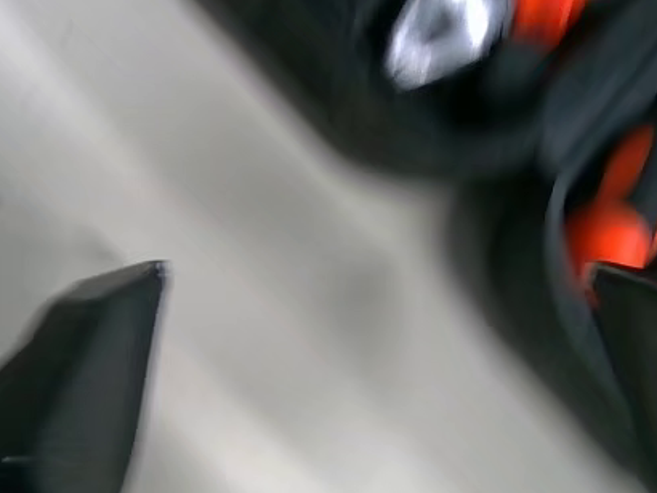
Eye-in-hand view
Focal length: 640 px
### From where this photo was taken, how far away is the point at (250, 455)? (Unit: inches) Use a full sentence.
Along the camera's viewing axis, the point at (250, 455) is 5.0 in out.

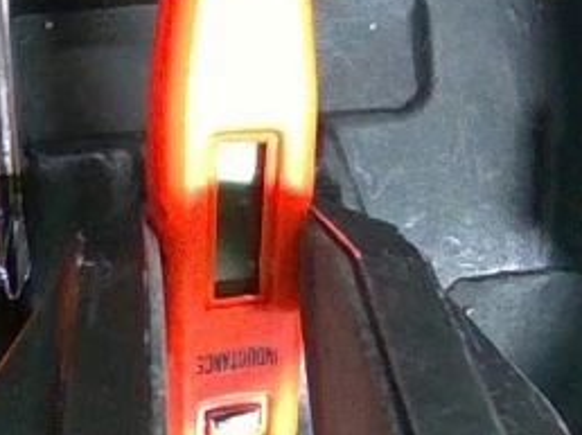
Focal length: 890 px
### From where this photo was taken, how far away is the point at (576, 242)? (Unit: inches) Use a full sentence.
Along the camera's viewing axis, the point at (576, 242) is 5.6 in out.

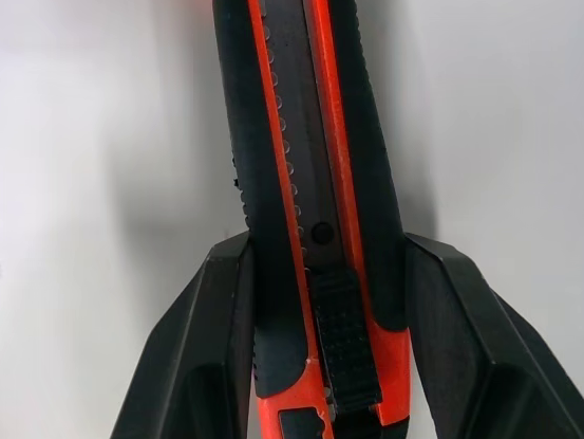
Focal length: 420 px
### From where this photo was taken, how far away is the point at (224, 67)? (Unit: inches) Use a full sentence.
Along the camera's viewing axis, the point at (224, 67) is 3.8 in out.

